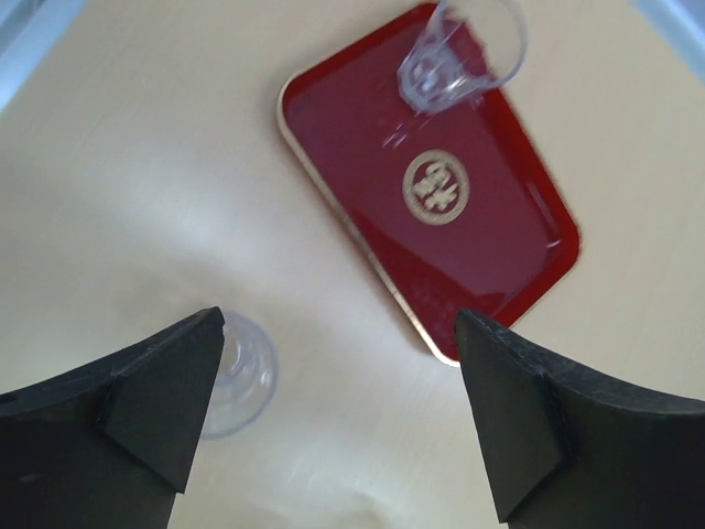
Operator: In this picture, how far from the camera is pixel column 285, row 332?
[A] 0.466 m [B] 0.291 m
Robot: [B]
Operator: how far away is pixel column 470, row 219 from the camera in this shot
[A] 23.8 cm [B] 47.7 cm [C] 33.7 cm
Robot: [C]
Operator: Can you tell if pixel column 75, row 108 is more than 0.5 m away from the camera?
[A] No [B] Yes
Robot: [A]
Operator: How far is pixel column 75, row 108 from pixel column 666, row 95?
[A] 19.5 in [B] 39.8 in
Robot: [A]
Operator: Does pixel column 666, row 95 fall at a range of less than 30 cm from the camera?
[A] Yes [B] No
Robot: [B]
